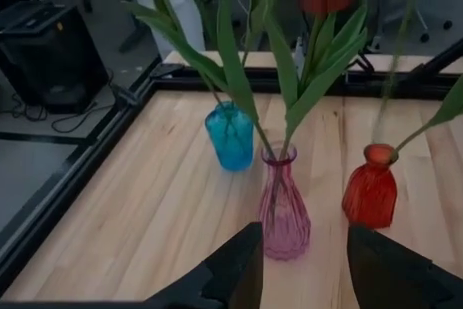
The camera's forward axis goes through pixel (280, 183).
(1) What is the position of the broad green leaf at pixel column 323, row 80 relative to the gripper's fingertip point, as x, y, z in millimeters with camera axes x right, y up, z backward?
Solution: [19, 89, -111]
